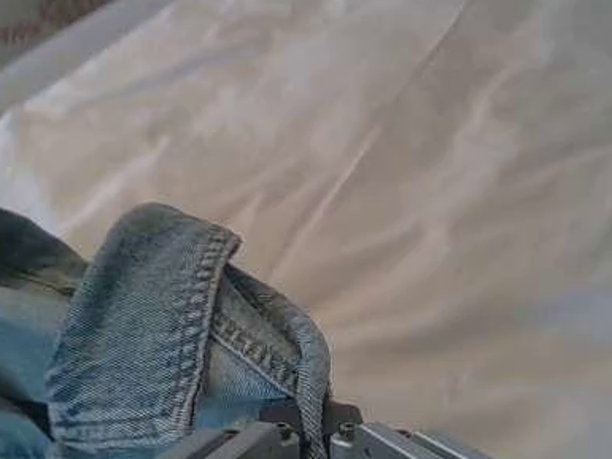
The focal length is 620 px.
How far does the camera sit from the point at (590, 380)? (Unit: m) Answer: 0.450 m
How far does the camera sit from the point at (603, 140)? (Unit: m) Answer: 0.672 m
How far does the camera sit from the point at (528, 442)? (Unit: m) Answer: 0.414 m
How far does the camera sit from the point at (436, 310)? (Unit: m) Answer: 0.496 m
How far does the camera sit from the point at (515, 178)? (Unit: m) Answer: 0.609 m
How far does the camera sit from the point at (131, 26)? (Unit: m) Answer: 1.344 m
